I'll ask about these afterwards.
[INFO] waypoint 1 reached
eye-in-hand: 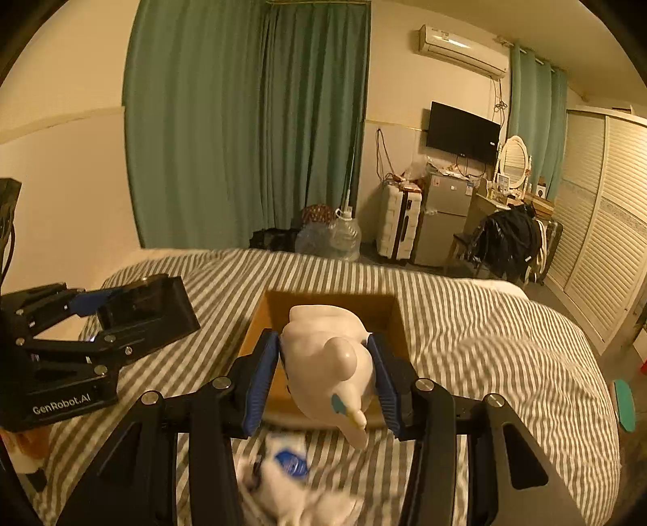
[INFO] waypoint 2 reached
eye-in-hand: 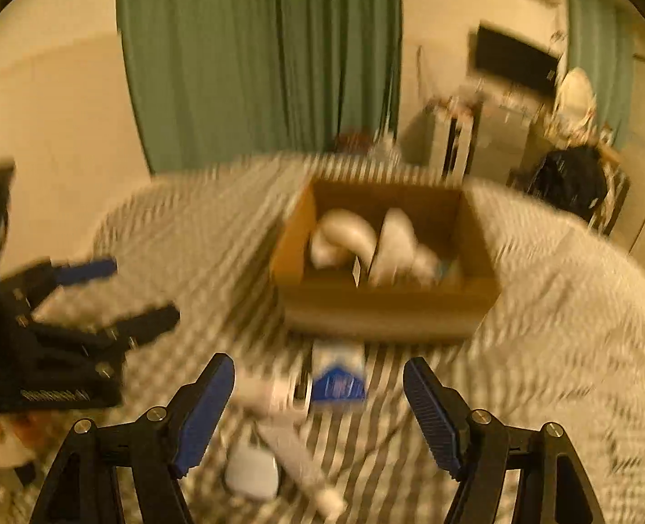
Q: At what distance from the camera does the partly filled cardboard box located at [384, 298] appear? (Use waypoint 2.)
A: 23.2 cm
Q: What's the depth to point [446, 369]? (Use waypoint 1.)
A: 35.4 cm
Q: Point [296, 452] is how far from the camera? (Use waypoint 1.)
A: 25.3 cm
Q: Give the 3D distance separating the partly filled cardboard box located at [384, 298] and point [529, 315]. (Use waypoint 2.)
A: 21.2 cm
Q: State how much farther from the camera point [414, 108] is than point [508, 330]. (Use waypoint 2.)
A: 156.6 cm
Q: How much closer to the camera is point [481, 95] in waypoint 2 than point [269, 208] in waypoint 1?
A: 83.4 cm
